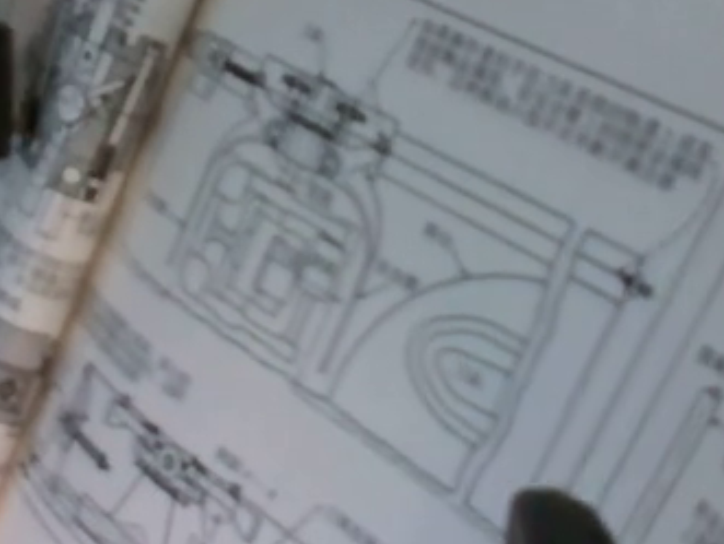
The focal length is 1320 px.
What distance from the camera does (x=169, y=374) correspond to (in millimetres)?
233

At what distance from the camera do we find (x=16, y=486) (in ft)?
0.843

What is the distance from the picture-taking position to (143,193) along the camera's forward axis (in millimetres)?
243

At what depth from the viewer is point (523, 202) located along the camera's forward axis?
0.194m

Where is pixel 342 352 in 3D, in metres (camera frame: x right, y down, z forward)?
(-0.003, 0.013, 0.211)

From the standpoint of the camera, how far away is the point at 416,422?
0.661ft

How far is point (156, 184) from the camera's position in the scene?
0.241 metres

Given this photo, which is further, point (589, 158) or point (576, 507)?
point (589, 158)

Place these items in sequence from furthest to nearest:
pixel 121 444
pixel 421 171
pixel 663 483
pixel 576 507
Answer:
pixel 121 444, pixel 421 171, pixel 663 483, pixel 576 507

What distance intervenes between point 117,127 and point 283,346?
0.054 m

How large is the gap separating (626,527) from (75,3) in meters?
0.134

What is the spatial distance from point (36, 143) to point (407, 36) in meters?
0.076

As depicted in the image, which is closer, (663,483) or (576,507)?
(576,507)

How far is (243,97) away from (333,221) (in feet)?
0.102

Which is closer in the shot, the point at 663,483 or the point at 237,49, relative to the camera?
the point at 663,483

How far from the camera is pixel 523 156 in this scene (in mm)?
195

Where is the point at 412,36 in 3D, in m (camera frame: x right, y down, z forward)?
(0.008, -0.037, 0.209)

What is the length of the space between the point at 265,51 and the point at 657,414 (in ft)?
0.304

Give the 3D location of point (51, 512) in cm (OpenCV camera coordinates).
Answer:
(-5.9, 4.6, 25.0)

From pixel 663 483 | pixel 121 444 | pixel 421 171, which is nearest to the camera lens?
pixel 663 483

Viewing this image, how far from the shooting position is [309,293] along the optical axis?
0.216m

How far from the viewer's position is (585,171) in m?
0.189

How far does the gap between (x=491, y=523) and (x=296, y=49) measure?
3.34 inches
